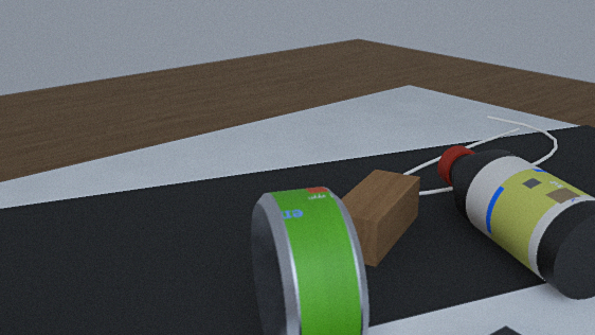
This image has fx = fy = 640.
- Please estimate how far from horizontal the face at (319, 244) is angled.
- 39°.
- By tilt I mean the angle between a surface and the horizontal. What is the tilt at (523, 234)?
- 82°.
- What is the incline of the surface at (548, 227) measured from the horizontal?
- 56°.
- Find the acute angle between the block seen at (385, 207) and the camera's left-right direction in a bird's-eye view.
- 62°.
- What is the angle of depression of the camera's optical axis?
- 21°.
